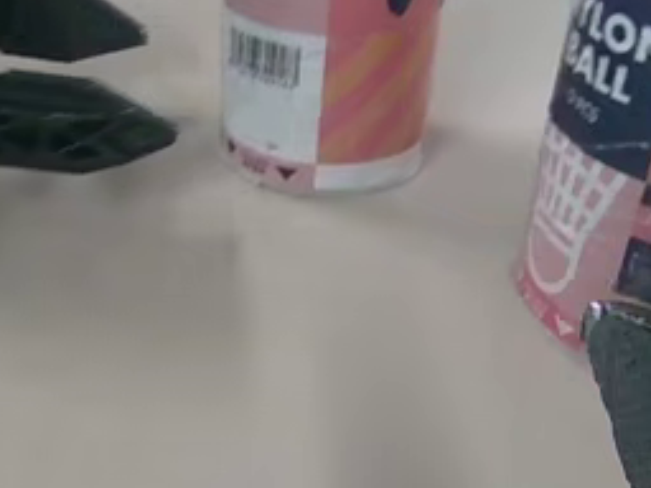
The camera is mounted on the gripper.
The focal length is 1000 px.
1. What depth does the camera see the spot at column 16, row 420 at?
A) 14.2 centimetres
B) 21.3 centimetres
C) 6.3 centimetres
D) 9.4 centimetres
B
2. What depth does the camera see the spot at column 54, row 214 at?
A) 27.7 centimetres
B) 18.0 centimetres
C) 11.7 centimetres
A
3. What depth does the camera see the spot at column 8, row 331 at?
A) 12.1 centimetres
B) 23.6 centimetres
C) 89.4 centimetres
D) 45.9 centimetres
B
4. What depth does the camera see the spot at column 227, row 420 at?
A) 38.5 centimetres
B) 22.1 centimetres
B
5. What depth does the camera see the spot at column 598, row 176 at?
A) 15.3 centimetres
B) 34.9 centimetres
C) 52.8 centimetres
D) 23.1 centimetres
D
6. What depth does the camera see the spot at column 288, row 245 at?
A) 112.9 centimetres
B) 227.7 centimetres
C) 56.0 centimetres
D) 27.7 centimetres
D
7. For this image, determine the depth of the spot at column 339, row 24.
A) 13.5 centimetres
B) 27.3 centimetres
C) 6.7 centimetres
B
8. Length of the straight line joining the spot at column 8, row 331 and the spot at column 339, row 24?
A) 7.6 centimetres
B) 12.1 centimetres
B
